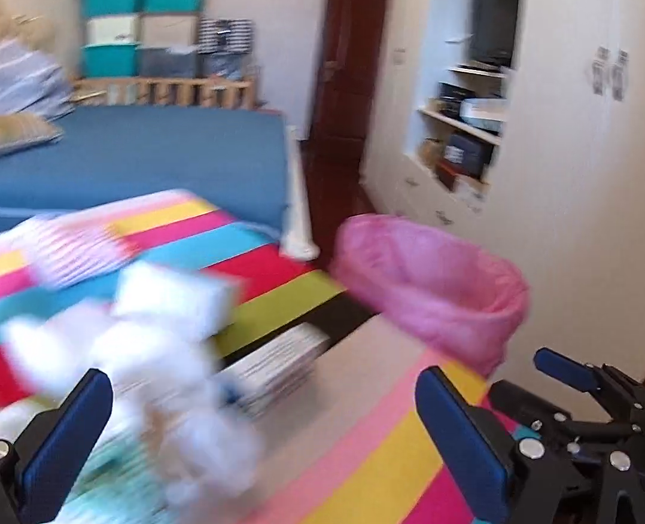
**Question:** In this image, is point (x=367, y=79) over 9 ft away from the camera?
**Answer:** Yes.

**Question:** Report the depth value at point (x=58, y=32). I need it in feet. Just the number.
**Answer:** 6.9

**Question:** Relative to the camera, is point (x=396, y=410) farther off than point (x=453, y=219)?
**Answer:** No.

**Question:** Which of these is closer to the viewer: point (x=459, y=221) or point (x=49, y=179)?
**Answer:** point (x=49, y=179)

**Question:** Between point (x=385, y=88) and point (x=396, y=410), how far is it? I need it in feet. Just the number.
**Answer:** 9.1

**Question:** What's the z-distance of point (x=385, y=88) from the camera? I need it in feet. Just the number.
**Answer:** 8.5

